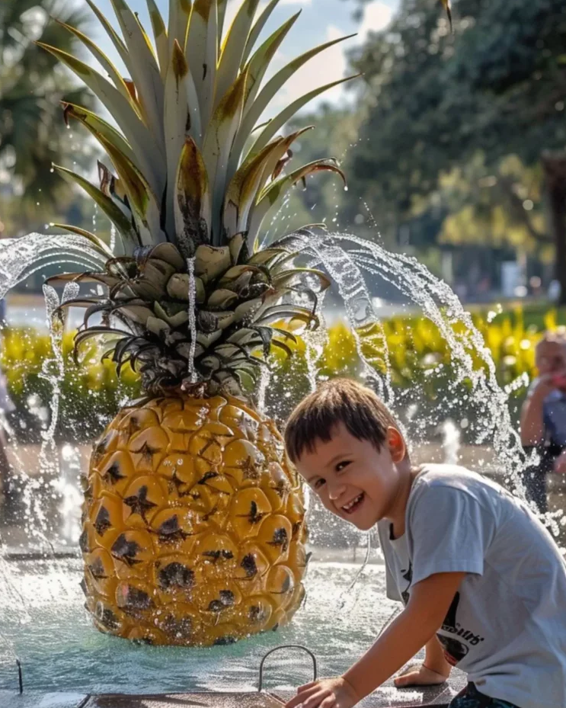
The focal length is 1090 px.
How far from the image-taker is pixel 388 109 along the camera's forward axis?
3098 centimetres

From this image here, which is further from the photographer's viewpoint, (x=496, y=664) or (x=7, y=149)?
(x=7, y=149)

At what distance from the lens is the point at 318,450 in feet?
8.58

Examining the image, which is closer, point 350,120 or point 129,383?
point 129,383

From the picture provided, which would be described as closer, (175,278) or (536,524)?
(536,524)

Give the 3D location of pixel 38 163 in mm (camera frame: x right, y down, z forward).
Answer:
(-4871, -3793, 21665)

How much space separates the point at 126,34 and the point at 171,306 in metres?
0.89

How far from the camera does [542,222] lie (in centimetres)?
5981

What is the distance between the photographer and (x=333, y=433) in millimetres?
2599

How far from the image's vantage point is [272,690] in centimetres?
274

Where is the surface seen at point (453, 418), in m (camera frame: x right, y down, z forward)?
(1.42, 0.54, 9.06)

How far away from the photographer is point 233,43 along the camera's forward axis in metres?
3.54

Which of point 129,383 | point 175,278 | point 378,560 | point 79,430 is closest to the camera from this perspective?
point 175,278

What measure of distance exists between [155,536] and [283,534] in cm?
42

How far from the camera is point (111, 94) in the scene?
11.5 ft

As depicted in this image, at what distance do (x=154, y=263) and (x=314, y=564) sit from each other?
209 centimetres

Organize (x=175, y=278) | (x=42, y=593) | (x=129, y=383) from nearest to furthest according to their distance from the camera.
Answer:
(x=175, y=278) → (x=42, y=593) → (x=129, y=383)

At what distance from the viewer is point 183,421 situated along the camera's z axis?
353 centimetres

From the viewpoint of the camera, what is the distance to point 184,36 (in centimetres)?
355

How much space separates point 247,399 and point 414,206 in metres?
34.8

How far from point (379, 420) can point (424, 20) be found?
29.2 meters

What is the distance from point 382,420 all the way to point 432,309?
203cm

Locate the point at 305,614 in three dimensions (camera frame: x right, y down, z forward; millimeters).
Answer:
(84, 959, 4001)
